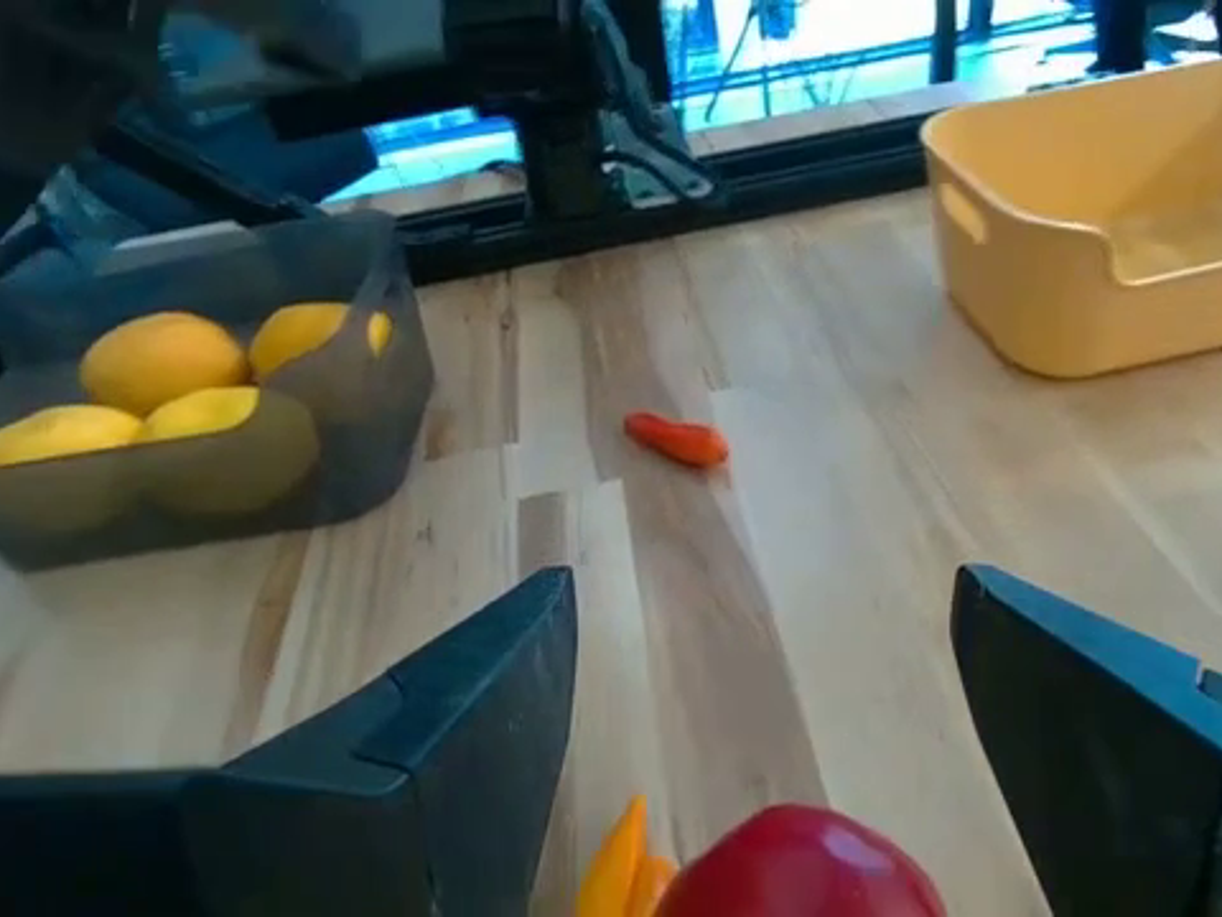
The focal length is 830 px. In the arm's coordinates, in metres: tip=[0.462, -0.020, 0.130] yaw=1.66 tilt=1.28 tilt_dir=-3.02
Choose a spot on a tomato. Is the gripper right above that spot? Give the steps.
Tomato: at (803, 864)
Where the gripper would land: (812, 882)
Offset right in the picture ~ -0.001 m
Offset up in the picture ~ 0.004 m
Picture right, in the arm's axes = (cos(yaw), sin(yaw)) = (cos(1.66), sin(1.66)) = (-0.089, 0.996)
Picture up, in the arm's axes = (-sin(yaw), cos(yaw)) = (-0.996, -0.089)
Move = offset right * picture right + offset up * picture up = -0.001 * (-0.089, 0.996) + 0.004 * (-0.996, -0.089) = (-0.004, -0.001) m
Goal = tip + move = (0.462, -0.020) + (-0.004, -0.001) = (0.458, -0.021) m
Length of the move = sqrt((-0.004)**2 + (-0.001)**2) = 0.004 m
Lined up (within 0.02 m)? 0.004 < 0.02, so yes
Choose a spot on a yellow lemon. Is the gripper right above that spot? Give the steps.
Yellow lemon: at (164, 355)
Where the gripper would land: (812, 882)
Offset right in the picture ~ -0.261 m
Offset up in the picture ~ 0.241 m
Picture right, in the arm's axes = (cos(yaw), sin(yaw)) = (cos(1.66), sin(1.66)) = (-0.089, 0.996)
Picture up, in the arm's axes = (-sin(yaw), cos(yaw)) = (-0.996, -0.089)
Move = offset right * picture right + offset up * picture up = -0.261 * (-0.089, 0.996) + 0.241 * (-0.996, -0.089) = (-0.217, -0.281) m
Goal = tip + move = (0.462, -0.020) + (-0.217, -0.281) = (0.245, -0.301) m
Length of the move = sqrt((-0.217)**2 + (-0.281)**2) = 0.355 m
Lined up (within 0.02 m)? 0.355 >= 0.02, so no
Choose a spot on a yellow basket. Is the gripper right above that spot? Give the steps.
Yellow basket: at (1177, 215)
Where the gripper would land: (812, 882)
Offset right in the picture ~ 0.231 m
Offset up in the picture ~ 0.352 m
Picture right, in the arm's axes = (cos(yaw), sin(yaw)) = (cos(1.66), sin(1.66)) = (-0.089, 0.996)
Picture up, in the arm's axes = (-sin(yaw), cos(yaw)) = (-0.996, -0.089)
Move = offset right * picture right + offset up * picture up = 0.231 * (-0.089, 0.996) + 0.352 * (-0.996, -0.089) = (-0.371, 0.199) m
Goal = tip + move = (0.462, -0.020) + (-0.371, 0.199) = (0.091, 0.179) m
Length of the move = sqrt((-0.371)**2 + 0.199**2) = 0.421 m
Lined up (within 0.02 m)? 0.421 >= 0.02, so no
